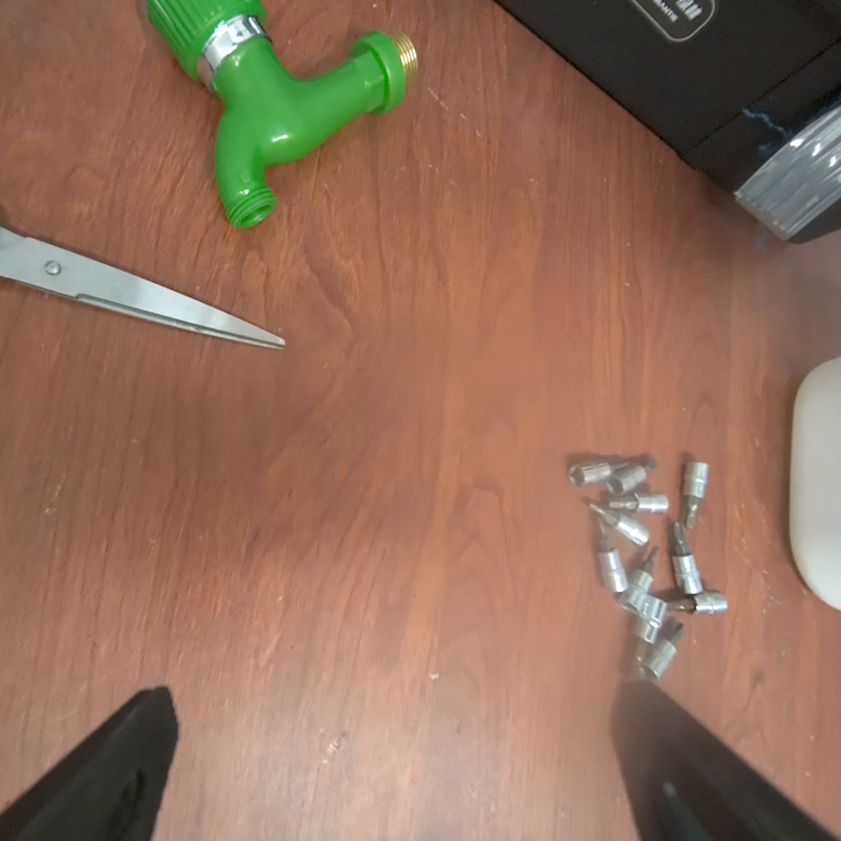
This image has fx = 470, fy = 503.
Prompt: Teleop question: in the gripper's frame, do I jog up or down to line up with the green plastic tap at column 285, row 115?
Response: up

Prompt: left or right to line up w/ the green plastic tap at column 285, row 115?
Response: left

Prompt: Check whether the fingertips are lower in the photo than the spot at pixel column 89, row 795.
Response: no

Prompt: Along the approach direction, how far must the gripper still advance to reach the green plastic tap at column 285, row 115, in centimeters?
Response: about 14.7 centimeters

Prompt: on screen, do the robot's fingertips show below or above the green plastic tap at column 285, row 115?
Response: below

